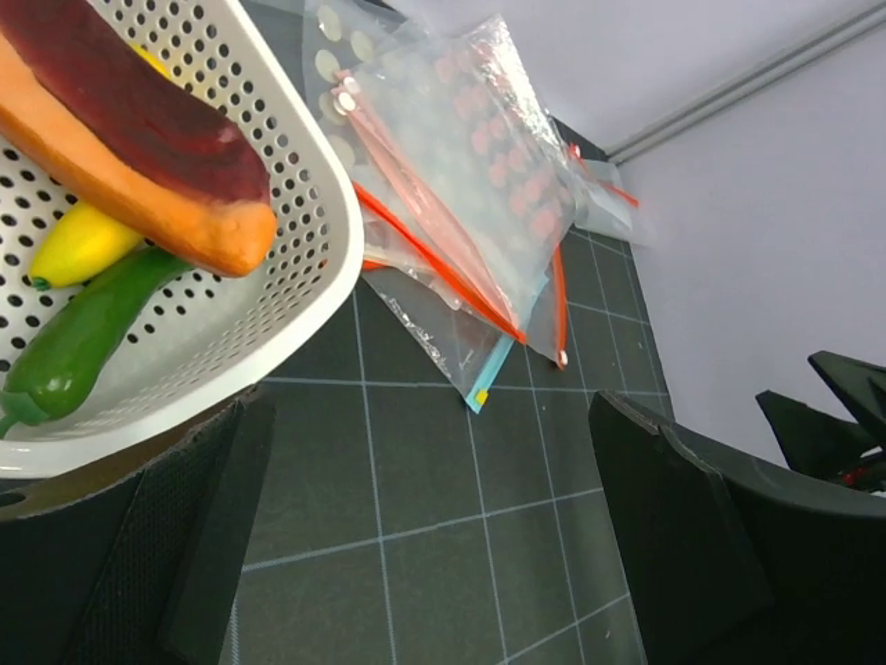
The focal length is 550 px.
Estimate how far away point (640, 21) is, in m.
0.676
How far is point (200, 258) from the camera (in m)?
0.255
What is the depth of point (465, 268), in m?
0.499
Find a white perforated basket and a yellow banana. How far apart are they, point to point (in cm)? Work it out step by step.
White perforated basket: at (211, 335), depth ≈ 31.0 cm
Yellow banana: at (87, 241), depth ≈ 25.5 cm
Offset in the image plane ≈ 5.7 cm
Depth offset = 31.0 - 25.5 = 5.5 cm
Distance = sqrt(offset in the image plane^2 + depth offset^2) = sqrt(5.7^2 + 5.5^2) = 7.9 cm
